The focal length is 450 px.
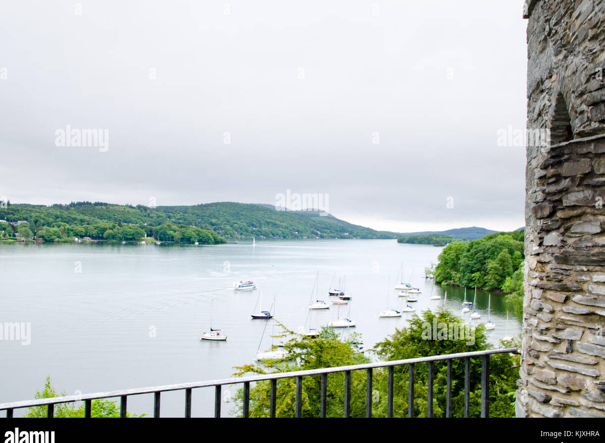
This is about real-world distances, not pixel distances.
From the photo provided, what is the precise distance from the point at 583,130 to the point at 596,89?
0.26 meters

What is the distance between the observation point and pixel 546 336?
3048 millimetres

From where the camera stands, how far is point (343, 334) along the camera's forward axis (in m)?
35.5

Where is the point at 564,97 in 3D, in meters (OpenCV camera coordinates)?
(1.92, -0.91, 3.28)

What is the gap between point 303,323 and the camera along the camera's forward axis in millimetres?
37031

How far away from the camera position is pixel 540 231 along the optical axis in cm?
327

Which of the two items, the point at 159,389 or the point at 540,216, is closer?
the point at 159,389

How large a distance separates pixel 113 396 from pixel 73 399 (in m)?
0.18

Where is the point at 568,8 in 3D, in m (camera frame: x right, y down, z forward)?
(1.94, -1.56, 3.27)

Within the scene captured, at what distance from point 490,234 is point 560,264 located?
66581 mm

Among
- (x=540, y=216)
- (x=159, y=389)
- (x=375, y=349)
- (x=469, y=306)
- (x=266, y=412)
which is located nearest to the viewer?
(x=159, y=389)

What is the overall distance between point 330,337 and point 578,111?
25.9 m

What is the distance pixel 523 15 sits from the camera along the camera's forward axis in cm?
418

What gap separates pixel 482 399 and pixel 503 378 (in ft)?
56.9

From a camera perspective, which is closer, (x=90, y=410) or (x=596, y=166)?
(x=90, y=410)

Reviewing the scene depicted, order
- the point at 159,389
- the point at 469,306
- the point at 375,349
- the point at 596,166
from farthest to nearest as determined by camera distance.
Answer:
the point at 469,306 > the point at 375,349 > the point at 596,166 > the point at 159,389

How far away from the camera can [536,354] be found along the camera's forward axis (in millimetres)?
3118

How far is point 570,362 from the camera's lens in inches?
111

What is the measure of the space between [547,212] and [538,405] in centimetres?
133

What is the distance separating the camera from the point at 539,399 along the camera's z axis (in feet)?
9.89

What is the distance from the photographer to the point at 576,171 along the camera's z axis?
2.90 meters

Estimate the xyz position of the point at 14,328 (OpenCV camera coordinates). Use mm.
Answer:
(-19996, 7410, 30820)

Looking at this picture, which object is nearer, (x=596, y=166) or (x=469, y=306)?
(x=596, y=166)
